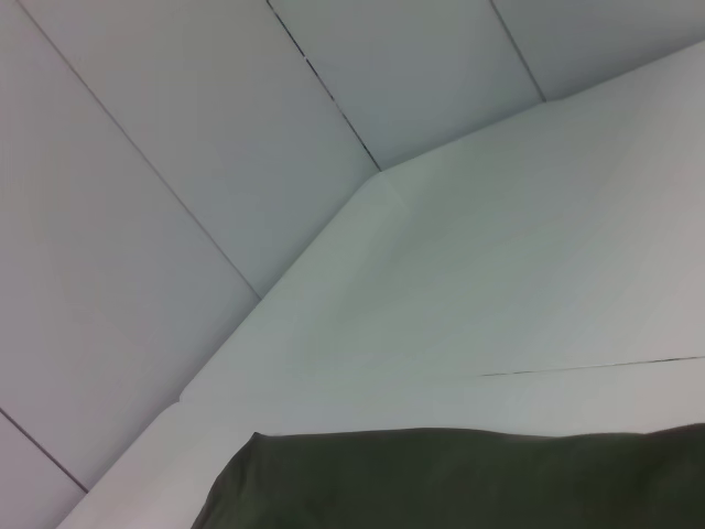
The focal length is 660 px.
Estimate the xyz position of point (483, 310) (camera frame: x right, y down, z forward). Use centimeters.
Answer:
(11.6, 4.0, 62.3)

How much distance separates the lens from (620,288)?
523 mm

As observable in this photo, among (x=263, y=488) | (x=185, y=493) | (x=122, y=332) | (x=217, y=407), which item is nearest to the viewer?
(x=263, y=488)

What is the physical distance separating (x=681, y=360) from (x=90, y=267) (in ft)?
2.54

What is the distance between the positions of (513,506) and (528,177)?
19.21 inches

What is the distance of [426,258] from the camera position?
804 mm

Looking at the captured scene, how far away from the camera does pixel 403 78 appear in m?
1.10

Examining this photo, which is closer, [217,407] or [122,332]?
[217,407]

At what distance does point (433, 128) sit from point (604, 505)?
85.4 centimetres

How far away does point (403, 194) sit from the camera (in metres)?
1.07

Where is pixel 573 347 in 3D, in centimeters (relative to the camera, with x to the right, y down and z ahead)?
(16.0, 6.0, 49.9)

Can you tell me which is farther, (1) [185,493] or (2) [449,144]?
(2) [449,144]

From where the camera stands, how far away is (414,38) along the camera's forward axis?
1.04m

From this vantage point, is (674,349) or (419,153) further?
(419,153)

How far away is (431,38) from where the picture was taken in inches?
40.27

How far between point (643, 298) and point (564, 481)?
0.17 meters

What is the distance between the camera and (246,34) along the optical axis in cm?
114.0

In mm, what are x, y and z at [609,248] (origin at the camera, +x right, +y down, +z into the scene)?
(216, -16, 577)

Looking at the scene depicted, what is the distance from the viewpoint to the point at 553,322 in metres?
0.54

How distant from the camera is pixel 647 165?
65.5cm

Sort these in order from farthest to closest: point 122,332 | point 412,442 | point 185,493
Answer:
point 122,332
point 185,493
point 412,442

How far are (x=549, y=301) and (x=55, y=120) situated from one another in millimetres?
719

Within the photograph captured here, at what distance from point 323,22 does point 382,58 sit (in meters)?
0.12
